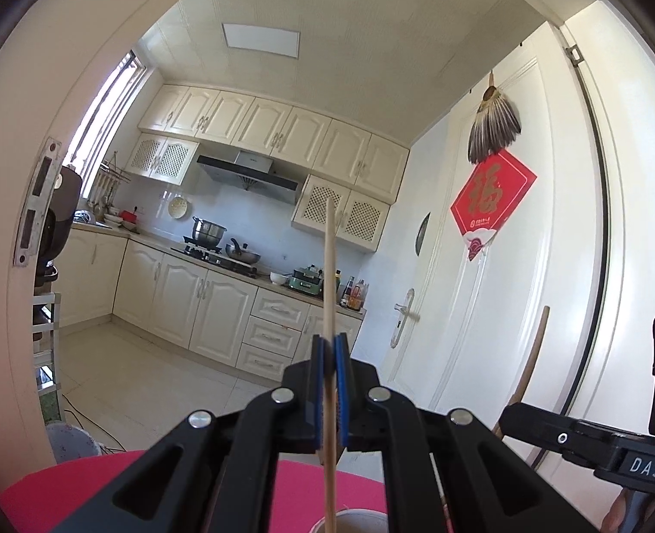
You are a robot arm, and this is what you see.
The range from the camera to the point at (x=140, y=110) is 1.7 metres.
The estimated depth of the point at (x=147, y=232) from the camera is 2.2 metres.
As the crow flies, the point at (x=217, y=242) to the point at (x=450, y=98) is 2.1 metres.
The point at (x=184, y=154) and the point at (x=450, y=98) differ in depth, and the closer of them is the point at (x=450, y=98).
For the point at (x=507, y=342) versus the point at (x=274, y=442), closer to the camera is the point at (x=274, y=442).
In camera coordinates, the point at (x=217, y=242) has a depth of 2.1 metres.
